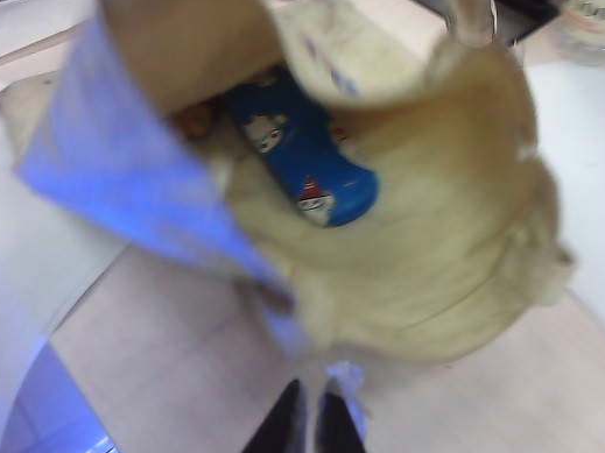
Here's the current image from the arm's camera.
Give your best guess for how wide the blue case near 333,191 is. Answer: 5.2 centimetres.
